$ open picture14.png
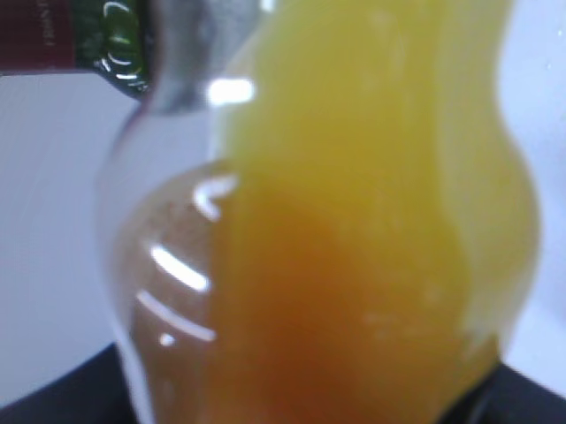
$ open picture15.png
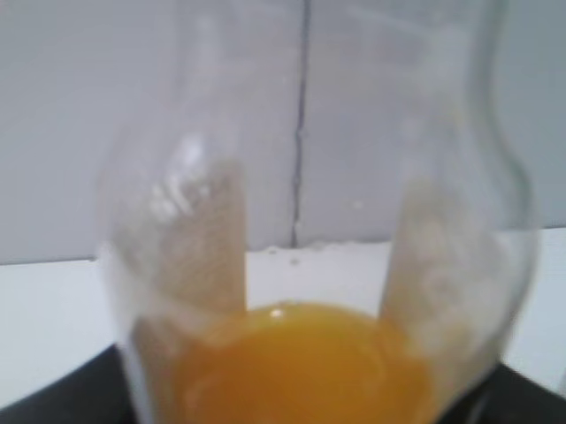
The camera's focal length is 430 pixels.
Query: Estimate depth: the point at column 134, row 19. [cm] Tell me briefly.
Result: 19.6 cm.
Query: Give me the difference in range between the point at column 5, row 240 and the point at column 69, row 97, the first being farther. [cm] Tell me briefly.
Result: Something like 3.9 cm.
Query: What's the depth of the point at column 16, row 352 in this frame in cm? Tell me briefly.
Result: Looks like 19.8 cm.
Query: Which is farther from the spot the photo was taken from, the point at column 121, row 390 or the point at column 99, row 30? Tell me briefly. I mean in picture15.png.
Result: The point at column 99, row 30.
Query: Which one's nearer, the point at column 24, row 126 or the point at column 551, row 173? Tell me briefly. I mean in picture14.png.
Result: the point at column 551, row 173
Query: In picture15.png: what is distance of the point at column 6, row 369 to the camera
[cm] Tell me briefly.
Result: Estimated at 19.1 cm.
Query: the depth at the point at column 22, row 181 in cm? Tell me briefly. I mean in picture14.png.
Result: It's about 31.7 cm away.
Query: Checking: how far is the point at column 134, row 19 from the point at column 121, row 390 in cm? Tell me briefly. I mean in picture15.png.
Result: Estimated: 17.4 cm.
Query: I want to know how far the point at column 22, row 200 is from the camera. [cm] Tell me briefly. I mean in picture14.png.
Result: That's 32.1 cm.
